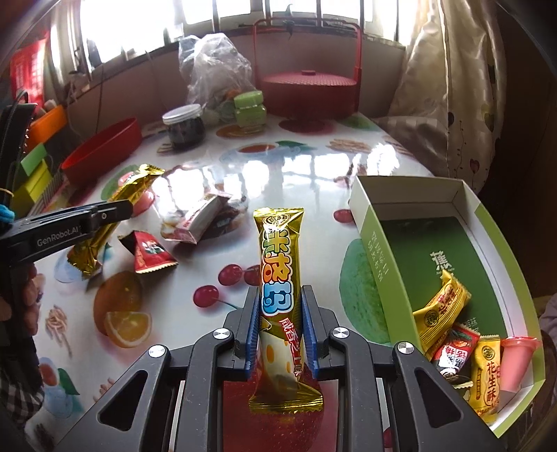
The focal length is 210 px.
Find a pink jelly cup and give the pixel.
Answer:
[518, 362]

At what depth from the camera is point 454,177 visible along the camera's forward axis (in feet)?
1.380

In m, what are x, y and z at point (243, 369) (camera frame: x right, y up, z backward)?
(-0.012, -0.048, -0.066)

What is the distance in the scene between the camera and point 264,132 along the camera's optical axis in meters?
0.331

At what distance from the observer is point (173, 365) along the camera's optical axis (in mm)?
63

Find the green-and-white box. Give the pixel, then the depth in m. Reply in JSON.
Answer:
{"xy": [369, 222], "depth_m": 0.154}

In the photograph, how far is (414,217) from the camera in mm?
187

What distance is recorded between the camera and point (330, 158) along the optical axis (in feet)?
0.870

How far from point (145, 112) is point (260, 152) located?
48.0cm

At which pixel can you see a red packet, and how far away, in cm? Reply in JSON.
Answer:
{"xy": [151, 252], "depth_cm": 16.2}

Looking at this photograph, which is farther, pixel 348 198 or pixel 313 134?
pixel 313 134

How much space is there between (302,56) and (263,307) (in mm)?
625

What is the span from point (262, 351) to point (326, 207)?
15.2cm

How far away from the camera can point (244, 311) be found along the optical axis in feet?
0.315

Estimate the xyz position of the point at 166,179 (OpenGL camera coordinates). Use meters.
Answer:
(-0.153, 0.078, -0.260)

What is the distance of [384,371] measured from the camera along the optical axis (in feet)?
0.205

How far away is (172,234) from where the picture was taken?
195mm

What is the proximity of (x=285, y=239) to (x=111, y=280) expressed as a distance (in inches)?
6.92

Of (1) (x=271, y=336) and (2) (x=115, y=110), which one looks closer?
(1) (x=271, y=336)

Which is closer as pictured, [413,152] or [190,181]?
[190,181]
